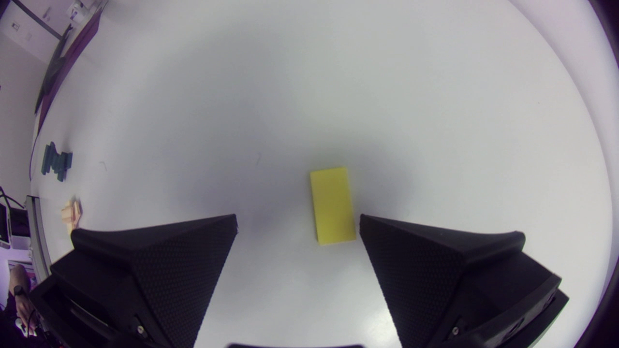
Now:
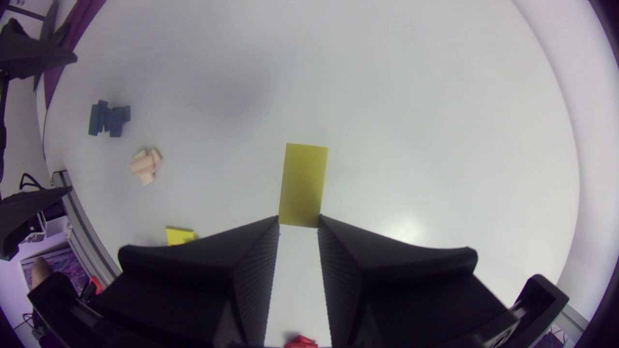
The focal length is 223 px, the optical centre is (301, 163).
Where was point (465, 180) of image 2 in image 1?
hidden
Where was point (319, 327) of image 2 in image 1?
out of view
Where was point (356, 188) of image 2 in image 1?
[246, 304]
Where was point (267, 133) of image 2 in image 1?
[147, 208]
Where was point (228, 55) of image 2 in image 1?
[132, 109]
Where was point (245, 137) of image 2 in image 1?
[130, 208]
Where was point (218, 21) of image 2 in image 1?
[136, 69]
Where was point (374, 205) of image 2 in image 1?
[276, 331]
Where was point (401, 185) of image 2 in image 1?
[324, 311]
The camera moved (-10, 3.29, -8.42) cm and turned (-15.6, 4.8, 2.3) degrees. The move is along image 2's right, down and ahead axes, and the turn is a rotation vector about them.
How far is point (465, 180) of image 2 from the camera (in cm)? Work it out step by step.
In image 1: hidden, so can't triangulate
Depth ≈ 21.4 cm
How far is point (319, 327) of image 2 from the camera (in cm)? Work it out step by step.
In image 1: out of view, so can't triangulate
Depth ≈ 24.1 cm
